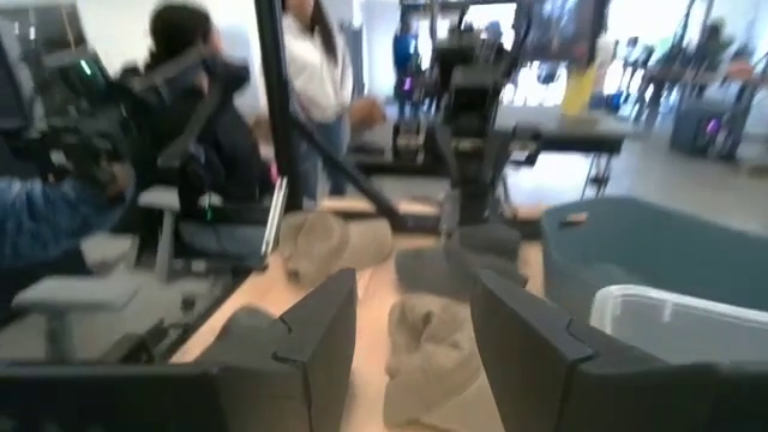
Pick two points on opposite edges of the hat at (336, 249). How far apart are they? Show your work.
Real size ≈ 20.8 cm
Edge pixels: (277, 249), (391, 249)
Size in pixels = 391 − 277 = 114 px
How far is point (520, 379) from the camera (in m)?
0.08
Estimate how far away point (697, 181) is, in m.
3.37
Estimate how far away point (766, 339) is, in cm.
26.3
